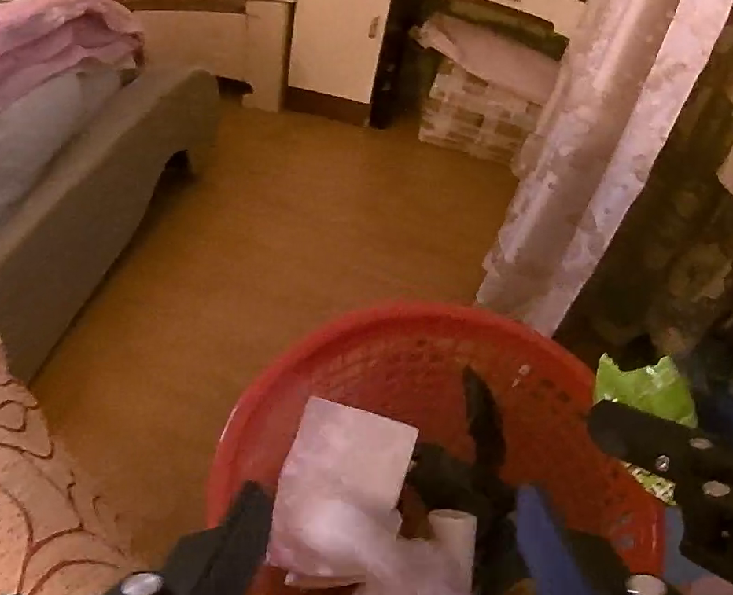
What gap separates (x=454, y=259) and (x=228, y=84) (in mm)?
1025

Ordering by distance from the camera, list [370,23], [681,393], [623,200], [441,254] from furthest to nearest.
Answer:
[370,23]
[441,254]
[623,200]
[681,393]

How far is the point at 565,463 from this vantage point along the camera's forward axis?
246 millimetres

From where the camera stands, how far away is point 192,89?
3.362ft

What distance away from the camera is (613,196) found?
588 millimetres

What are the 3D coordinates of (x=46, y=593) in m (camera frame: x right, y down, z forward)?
(-0.093, 0.078, 0.095)

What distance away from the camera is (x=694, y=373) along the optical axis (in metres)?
0.909

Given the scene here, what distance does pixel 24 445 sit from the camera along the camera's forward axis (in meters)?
0.150

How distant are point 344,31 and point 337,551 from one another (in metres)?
1.427

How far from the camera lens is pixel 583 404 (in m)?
0.235

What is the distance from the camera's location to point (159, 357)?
853 millimetres

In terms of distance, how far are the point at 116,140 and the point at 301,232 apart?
479 millimetres

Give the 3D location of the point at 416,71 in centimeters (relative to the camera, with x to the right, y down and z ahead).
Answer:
(15.5, -76.1, 149.2)

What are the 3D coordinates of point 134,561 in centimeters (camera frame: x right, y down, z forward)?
(-9.3, 9.9, 15.3)

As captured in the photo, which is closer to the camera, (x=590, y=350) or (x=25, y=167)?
(x=25, y=167)

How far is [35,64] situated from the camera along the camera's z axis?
671 millimetres

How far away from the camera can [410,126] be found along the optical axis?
1556mm

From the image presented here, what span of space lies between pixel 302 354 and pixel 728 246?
2.613ft

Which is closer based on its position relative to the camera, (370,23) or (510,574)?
(510,574)

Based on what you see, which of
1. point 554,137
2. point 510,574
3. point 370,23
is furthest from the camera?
point 370,23

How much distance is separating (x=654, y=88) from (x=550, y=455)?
1.645 ft

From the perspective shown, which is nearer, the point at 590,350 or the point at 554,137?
the point at 554,137

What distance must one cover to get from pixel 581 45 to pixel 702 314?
0.604 metres
